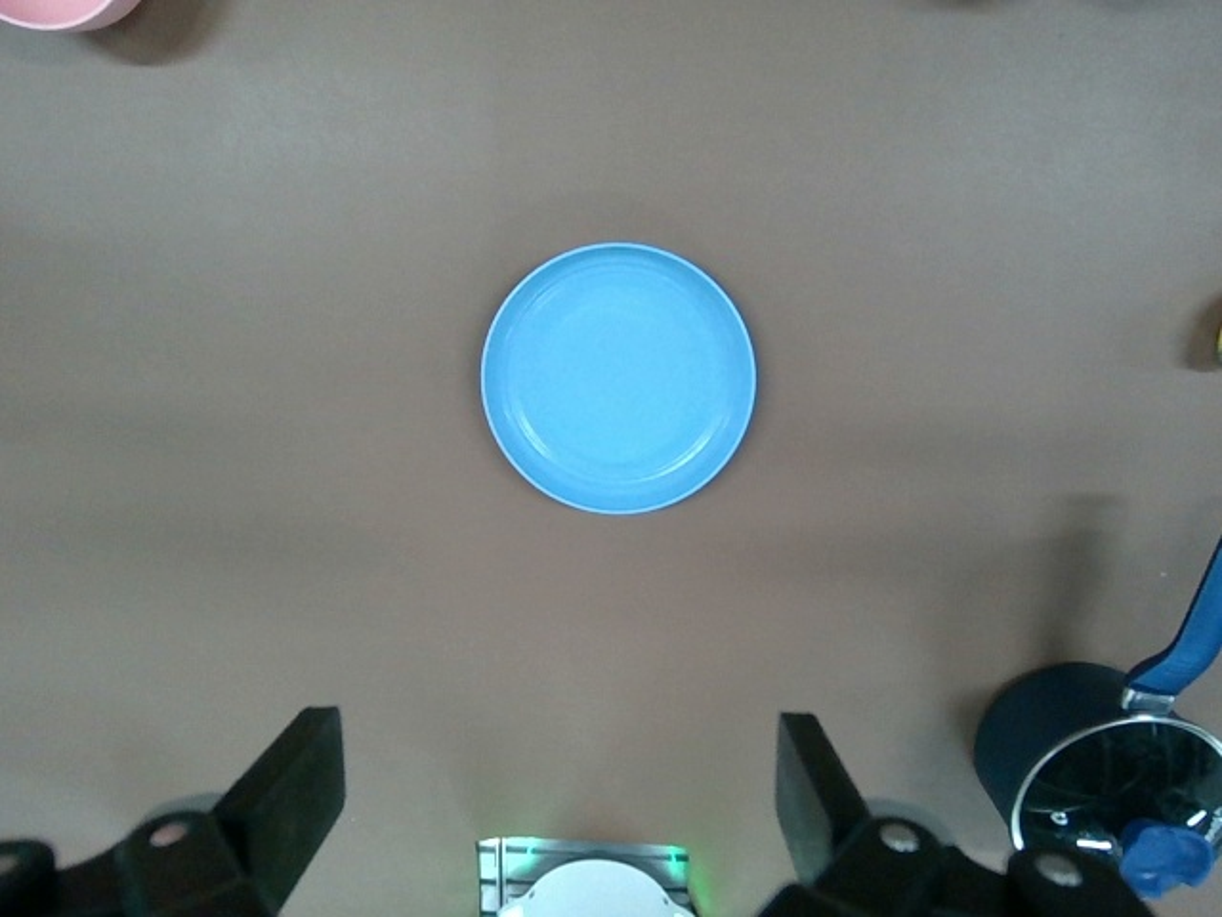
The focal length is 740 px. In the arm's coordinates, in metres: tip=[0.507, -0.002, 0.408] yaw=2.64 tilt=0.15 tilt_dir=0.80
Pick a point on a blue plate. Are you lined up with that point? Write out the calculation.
Blue plate: at (617, 381)
Where the gripper would land: (616, 400)
Error right in the picture ≈ 0.001 m
Error up in the picture ≈ 0.015 m
Picture right, in the arm's axes = (cos(yaw), sin(yaw)) = (cos(2.64), sin(2.64)) = (-0.877, 0.481)
Picture up, in the arm's axes = (-sin(yaw), cos(yaw)) = (-0.481, -0.877)
Move = error right × picture right + error up × picture up = 0.001 × (-0.877, 0.481) + 0.015 × (-0.481, -0.877) = (-0.008, -0.013) m
Target = tip + move = (0.507, -0.002) + (-0.008, -0.013) = (0.499, -0.015) m
Distance to move = √((-0.008)² + (-0.013)²) = 0.015 m
Lined up (within 0.02 m)? 0.015 < 0.02, so yes
